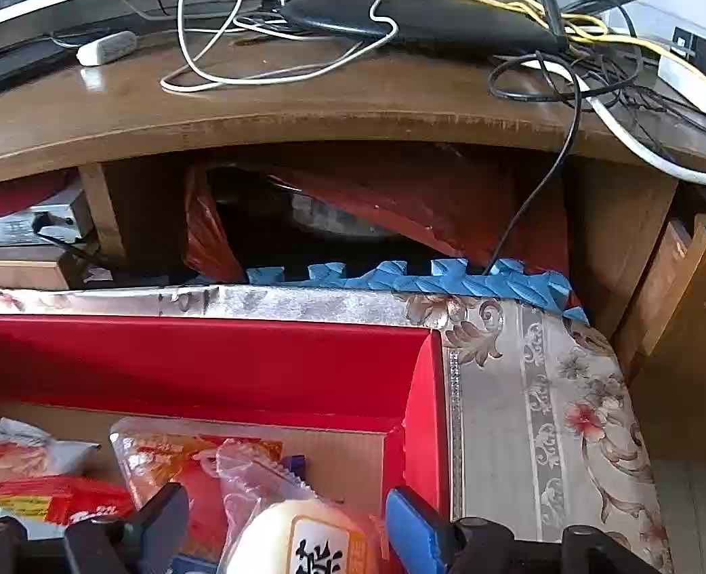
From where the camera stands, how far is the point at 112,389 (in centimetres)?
25.2

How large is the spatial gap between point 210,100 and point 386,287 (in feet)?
0.563

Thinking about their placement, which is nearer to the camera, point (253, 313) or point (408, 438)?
point (408, 438)

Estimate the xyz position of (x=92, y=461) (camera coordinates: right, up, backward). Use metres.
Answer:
(-0.140, -0.090, -0.234)

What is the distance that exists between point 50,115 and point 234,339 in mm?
237

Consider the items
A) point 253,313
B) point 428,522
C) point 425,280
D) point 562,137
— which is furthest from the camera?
point 425,280

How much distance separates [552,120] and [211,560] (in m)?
0.288

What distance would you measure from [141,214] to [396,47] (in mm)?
240

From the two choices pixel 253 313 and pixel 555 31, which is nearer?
pixel 253 313

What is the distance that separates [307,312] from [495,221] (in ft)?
0.608

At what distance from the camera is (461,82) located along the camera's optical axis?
313mm

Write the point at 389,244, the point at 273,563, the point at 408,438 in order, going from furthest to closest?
the point at 389,244 → the point at 408,438 → the point at 273,563

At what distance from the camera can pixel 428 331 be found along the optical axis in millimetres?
221

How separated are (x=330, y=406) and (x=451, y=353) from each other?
88mm

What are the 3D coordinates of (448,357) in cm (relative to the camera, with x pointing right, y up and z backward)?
(5.7, -4.1, -29.8)

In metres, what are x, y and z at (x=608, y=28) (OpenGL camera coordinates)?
(0.238, 0.246, -0.378)

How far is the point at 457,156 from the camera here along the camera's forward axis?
399 mm

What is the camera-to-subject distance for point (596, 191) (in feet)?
1.418

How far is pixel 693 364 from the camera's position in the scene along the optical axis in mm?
311

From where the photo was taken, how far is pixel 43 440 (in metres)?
0.219

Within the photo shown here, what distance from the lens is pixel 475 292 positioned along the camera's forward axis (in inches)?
13.72

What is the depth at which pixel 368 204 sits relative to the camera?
369 mm

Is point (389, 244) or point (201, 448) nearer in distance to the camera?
point (201, 448)
